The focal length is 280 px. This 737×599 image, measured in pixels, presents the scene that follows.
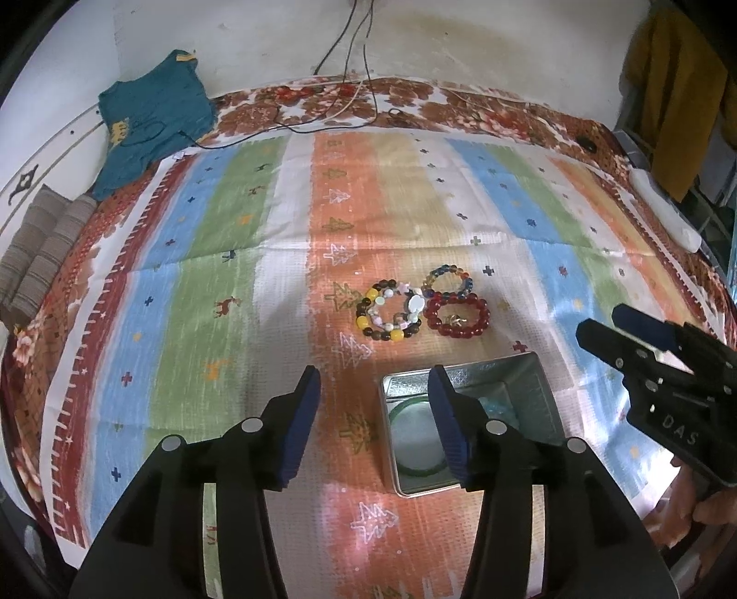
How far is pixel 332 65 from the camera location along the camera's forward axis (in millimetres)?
695

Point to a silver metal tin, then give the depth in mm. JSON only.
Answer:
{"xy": [544, 392], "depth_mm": 201}

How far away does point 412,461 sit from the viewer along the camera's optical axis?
217 millimetres

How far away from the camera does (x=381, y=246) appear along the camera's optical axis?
14.40 inches

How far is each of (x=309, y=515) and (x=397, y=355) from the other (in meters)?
0.18

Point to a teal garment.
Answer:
(151,120)

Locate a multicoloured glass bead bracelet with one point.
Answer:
(449,280)

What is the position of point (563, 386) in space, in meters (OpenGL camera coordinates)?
(0.211, -0.092, -0.254)

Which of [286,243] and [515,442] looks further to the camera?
[286,243]

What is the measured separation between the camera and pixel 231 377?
247mm

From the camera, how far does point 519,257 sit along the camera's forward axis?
368mm

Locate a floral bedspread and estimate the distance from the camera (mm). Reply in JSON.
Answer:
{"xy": [461, 102], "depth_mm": 716}

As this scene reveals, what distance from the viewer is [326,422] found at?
0.23 m

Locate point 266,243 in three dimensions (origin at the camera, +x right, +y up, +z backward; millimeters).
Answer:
(-142, 80, -353)

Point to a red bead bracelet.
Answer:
(456, 317)

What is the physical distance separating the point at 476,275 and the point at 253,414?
30.4cm

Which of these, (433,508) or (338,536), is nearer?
(338,536)

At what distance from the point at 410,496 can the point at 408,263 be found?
26.6 cm

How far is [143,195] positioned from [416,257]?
0.59 m

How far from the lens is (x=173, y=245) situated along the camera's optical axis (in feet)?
1.14

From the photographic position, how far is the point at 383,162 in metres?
0.50

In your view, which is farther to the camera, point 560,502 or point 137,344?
point 137,344

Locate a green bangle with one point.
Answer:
[393, 416]
